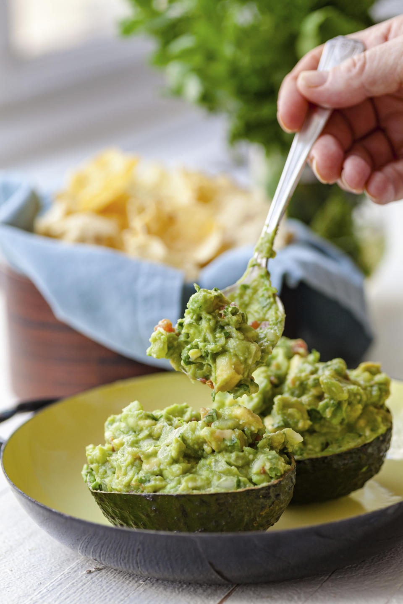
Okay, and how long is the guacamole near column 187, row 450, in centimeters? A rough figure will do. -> I'd put the guacamole near column 187, row 450 at 10 centimeters.
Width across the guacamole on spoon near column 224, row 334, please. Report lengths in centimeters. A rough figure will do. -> Probably around 6 centimeters.
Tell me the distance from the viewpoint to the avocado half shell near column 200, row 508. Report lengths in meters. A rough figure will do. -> It's 0.49 meters away.
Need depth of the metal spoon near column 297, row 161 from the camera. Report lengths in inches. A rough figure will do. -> It's 25 inches away.
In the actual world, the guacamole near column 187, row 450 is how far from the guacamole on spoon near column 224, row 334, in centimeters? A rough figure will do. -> approx 6 centimeters
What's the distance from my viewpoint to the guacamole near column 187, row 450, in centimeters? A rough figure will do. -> Maybe 51 centimeters.
